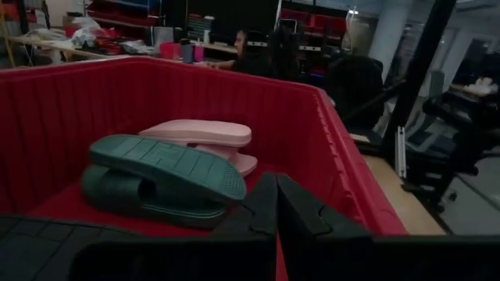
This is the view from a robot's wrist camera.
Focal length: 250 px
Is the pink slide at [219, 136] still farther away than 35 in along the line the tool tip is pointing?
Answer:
no
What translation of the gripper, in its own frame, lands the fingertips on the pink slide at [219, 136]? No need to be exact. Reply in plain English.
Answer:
In the end effector's own frame, reaching the pink slide at [219, 136] takes a move of 7 cm left, 11 cm down and 38 cm forward.
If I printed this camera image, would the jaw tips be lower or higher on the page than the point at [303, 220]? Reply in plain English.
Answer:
In the camera image, the jaw tips appear higher than the point at [303, 220].
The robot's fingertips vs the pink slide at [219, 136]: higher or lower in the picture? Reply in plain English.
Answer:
In the picture, the robot's fingertips appear lower than the pink slide at [219, 136].
